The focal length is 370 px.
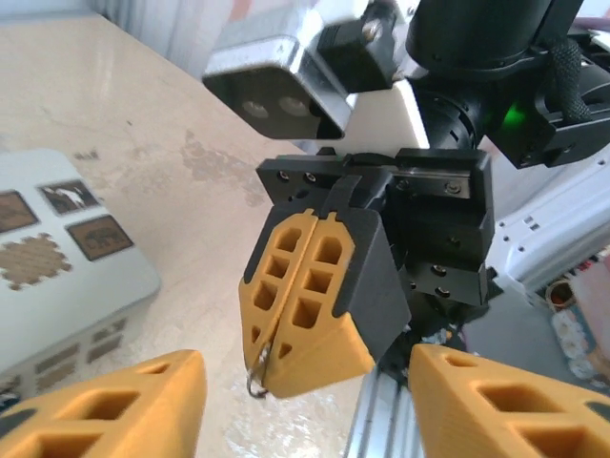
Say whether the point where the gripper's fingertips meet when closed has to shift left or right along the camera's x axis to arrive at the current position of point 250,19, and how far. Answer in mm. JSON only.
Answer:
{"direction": "left", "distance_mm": 18}

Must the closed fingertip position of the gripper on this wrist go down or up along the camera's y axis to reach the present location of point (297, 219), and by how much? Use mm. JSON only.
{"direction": "up", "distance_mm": 37}

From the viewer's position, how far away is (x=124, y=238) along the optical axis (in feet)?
1.024

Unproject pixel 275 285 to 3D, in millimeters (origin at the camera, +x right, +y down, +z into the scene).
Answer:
(-10, 22, 141)

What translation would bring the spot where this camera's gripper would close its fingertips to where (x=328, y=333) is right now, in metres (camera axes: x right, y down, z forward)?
(0.008, 0.000, 0.027)

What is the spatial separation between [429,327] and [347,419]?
0.159 m

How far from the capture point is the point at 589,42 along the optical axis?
0.232 m

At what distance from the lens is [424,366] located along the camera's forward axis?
84 mm

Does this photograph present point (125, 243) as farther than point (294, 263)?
Yes

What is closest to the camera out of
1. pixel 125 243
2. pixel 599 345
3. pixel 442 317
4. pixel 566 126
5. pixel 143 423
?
pixel 143 423

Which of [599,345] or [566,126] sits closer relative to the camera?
[566,126]

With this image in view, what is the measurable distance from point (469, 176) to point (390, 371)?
0.374 m

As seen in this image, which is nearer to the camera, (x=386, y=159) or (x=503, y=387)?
(x=503, y=387)

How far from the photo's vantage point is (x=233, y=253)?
46.9 centimetres

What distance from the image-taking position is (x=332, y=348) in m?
0.124

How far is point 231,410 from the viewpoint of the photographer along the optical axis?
0.341m

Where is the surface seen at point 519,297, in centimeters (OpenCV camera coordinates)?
(43.4, 14.0, 73.1)

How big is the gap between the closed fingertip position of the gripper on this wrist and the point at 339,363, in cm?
4.0

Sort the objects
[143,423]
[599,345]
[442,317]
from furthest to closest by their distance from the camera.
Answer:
[599,345] > [442,317] > [143,423]

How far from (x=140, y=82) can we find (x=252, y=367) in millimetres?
628

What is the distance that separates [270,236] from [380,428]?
1.114 feet

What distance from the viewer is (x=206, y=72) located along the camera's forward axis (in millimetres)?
122

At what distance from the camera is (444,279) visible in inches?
6.32

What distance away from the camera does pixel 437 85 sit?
184 millimetres

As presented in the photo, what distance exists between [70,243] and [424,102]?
0.272 m

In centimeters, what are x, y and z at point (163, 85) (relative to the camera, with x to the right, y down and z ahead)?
(-24.2, -24.7, 64.8)

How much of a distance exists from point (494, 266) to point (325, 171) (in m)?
0.322
